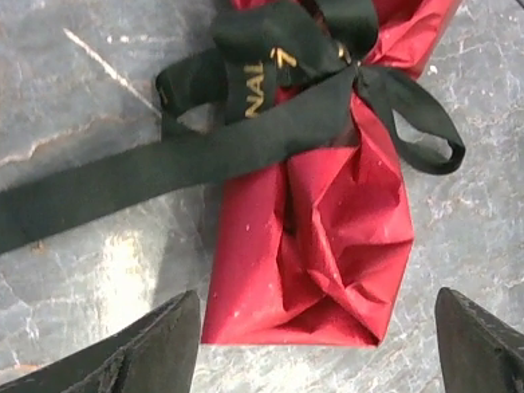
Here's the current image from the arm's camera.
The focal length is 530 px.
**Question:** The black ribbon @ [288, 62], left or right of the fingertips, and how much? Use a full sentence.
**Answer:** Taken left-right from the claw, the black ribbon @ [288, 62] is located 13 mm left.

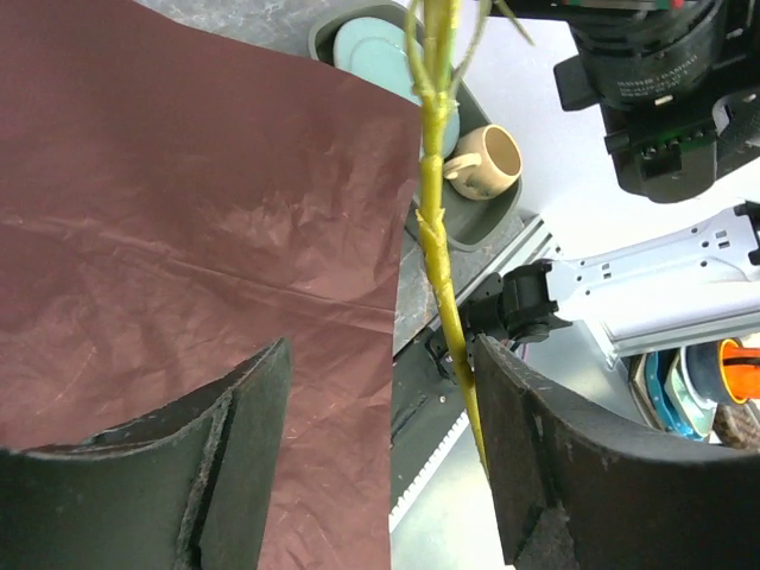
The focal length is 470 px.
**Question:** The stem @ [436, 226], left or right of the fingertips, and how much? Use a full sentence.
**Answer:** Taken left-right from the claw, the stem @ [436, 226] is located 15 mm right.

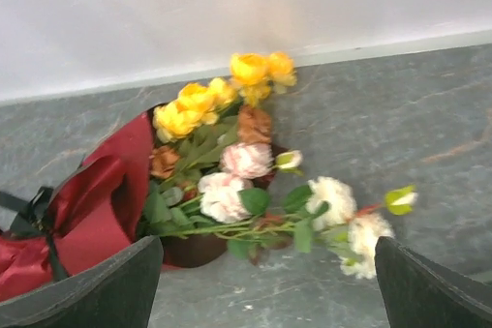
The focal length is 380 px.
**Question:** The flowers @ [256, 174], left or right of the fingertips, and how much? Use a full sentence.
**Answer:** Taken left-right from the claw, the flowers @ [256, 174] is located 16 mm left.

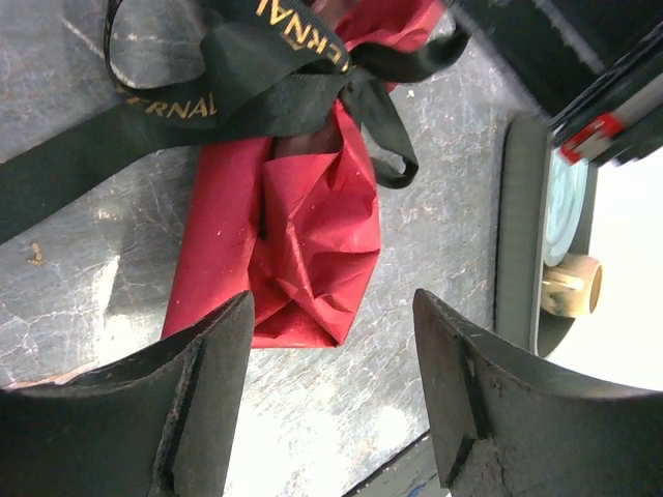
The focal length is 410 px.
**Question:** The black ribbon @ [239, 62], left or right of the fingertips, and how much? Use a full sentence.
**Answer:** Taken left-right from the claw, the black ribbon @ [239, 62] is located 33 mm left.

